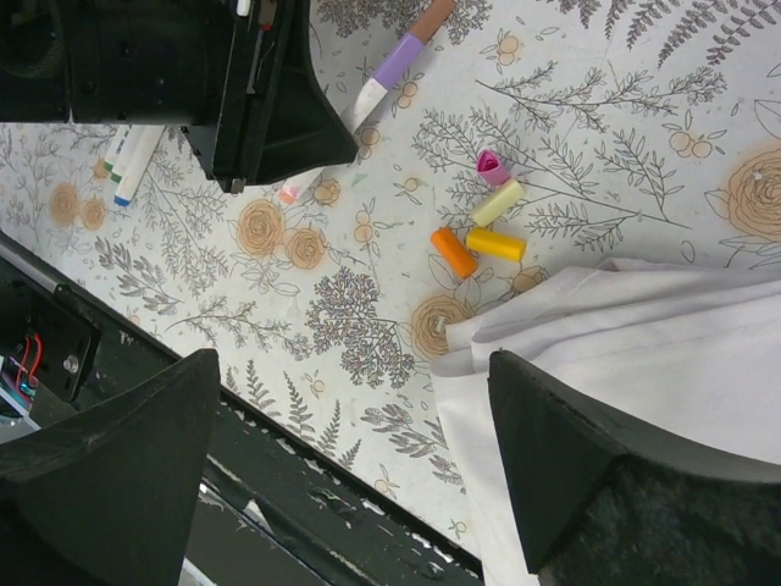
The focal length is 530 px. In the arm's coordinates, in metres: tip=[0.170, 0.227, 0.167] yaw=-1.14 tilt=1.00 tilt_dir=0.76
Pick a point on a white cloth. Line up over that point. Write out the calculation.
White cloth: pixel (715, 350)
Where the gripper would land: (473, 343)
Gap right in the image ≈ 0.104 m
Gap up in the image ≈ -0.002 m
Image right, in the arm's axes = (cos(yaw), sin(yaw)) = (cos(-1.14), sin(-1.14)) = (0.418, -0.909)
Image up, in the arm's axes = (-sin(yaw), cos(yaw)) = (0.909, 0.418)
Move = gap right × image right + gap up × image up = 0.104 × (0.418, -0.909) + (-0.002) × (0.909, 0.418) = (0.042, -0.095) m
Goal = tip + move = (0.170, 0.227) + (0.042, -0.095) = (0.212, 0.132) m
Length of the move = √(0.042² + (-0.095)²) = 0.104 m
Lined up before moving (within 0.02 m)? 0.104 ≥ 0.02, so no
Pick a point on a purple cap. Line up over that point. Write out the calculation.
Purple cap: pixel (406, 51)
Where the gripper would land: (473, 343)
Gap right in the image ≈ -0.044 m
Gap up in the image ≈ 0.169 m
Image right, in the arm's axes = (cos(yaw), sin(yaw)) = (cos(-1.14), sin(-1.14)) = (0.418, -0.909)
Image up, in the arm's axes = (-sin(yaw), cos(yaw)) = (0.909, 0.418)
Move = gap right × image right + gap up × image up = -0.044 × (0.418, -0.909) + 0.169 × (0.909, 0.418) = (0.135, 0.111) m
Goal = tip + move = (0.170, 0.227) + (0.135, 0.111) = (0.305, 0.338) m
Length of the move = √(0.135² + 0.111²) = 0.175 m
Lined up before moving (within 0.02 m)? 0.175 ≥ 0.02, so no
